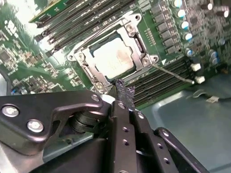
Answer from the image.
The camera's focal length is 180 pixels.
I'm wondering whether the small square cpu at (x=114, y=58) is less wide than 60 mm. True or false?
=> true
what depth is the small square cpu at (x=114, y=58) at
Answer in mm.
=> 221 mm
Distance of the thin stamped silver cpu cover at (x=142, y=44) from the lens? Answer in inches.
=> 8.4 in
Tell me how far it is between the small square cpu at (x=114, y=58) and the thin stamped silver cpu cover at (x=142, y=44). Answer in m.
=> 0.038 m
